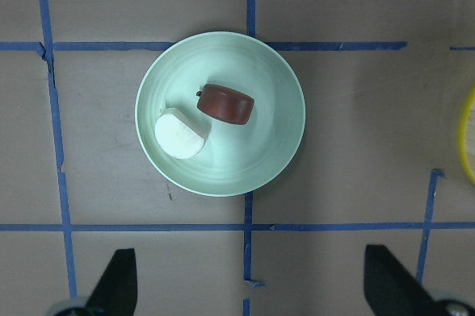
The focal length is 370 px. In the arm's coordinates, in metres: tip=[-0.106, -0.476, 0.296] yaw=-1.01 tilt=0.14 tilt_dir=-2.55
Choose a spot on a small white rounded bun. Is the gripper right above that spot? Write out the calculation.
Small white rounded bun: at (179, 136)
Going straight down, the gripper lands at: (228, 116)
Gap right in the picture ≈ -0.057 m
Gap up in the picture ≈ -0.025 m
Picture right, in the arm's axes = (cos(yaw), sin(yaw)) = (cos(-1.01), sin(-1.01)) = (0.532, -0.847)
Picture up, in the arm's axes = (-sin(yaw), cos(yaw)) = (0.847, 0.532)
Move = gap right × picture right + gap up × picture up = -0.057 × (0.532, -0.847) + (-0.025) × (0.847, 0.532) = (-0.051, 0.035) m
New position = tip + move = (-0.106, -0.476) + (-0.051, 0.035) = (-0.157, -0.441) m
Distance to move = √((-0.051)² + 0.035²) = 0.062 m
Lined up (within 0.02 m)? 0.062 ≥ 0.02, so no
